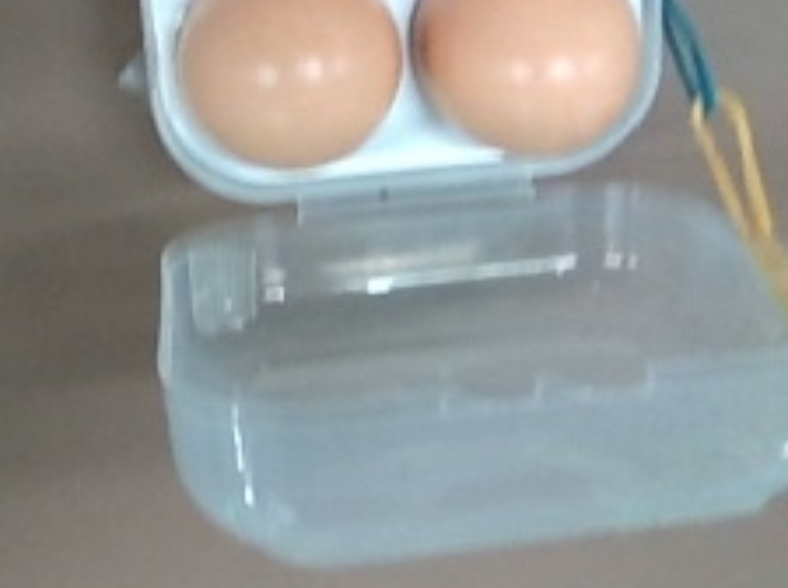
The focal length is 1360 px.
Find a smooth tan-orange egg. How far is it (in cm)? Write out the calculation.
Position in the image: (530, 47)
Edge pixels: (413, 39), (640, 53)
Apparent size = sqrt((640 - 413)^2 + (53 - 39)^2) = 227 px
Real size ≈ 4.2 cm
Depth = focal length * real size / apparent size = 1360 * 4.2 / 227 = 25.2 cm
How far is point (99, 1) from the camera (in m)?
0.289
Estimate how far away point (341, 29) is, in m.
0.244
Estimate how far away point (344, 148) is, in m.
0.251
